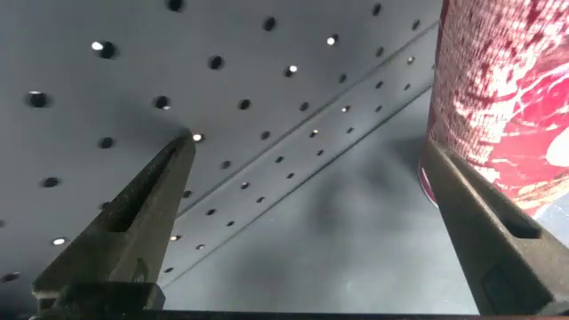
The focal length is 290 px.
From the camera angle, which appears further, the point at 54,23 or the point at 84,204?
the point at 84,204

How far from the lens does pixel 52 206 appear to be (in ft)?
0.365

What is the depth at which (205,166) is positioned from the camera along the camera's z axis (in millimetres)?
141

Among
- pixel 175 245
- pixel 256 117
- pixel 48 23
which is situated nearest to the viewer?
pixel 48 23

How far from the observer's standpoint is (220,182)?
0.504 feet

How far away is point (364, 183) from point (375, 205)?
0.64 inches

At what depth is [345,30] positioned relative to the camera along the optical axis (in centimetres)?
12.9

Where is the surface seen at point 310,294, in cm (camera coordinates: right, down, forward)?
(1.4, 7.5, 16.9)

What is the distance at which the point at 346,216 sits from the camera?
7.25 inches

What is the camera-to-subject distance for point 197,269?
0.194 m

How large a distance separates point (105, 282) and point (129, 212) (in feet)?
0.084

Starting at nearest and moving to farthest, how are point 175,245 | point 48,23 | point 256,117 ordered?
point 48,23 → point 256,117 → point 175,245

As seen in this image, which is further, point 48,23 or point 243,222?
point 243,222

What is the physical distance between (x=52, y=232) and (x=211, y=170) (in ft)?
0.226

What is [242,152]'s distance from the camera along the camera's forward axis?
0.147 meters

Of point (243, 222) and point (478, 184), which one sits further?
point (243, 222)

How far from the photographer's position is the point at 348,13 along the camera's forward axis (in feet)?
0.406

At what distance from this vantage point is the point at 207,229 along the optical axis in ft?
0.579

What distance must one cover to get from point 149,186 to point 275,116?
2.69 inches

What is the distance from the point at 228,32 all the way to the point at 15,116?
0.228 feet

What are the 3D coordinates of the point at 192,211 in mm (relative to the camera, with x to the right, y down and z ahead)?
(-50, 25, 157)

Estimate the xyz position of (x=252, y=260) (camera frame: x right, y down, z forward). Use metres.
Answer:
(-0.022, 0.061, 0.187)

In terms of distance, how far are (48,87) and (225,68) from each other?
0.182 feet
